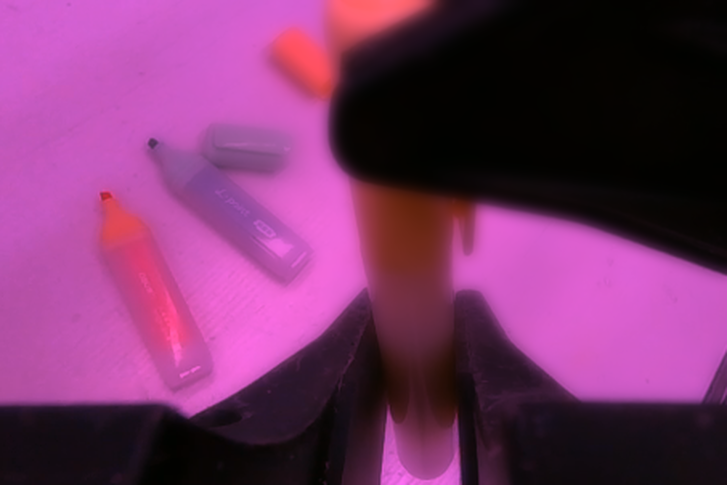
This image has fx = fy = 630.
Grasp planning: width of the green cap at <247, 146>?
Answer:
~2.5 cm
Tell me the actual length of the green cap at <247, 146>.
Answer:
~4.7 cm
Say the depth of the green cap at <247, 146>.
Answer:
~34.1 cm
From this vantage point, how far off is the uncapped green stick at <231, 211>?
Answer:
~32.9 cm
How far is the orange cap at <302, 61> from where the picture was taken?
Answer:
~37.2 cm
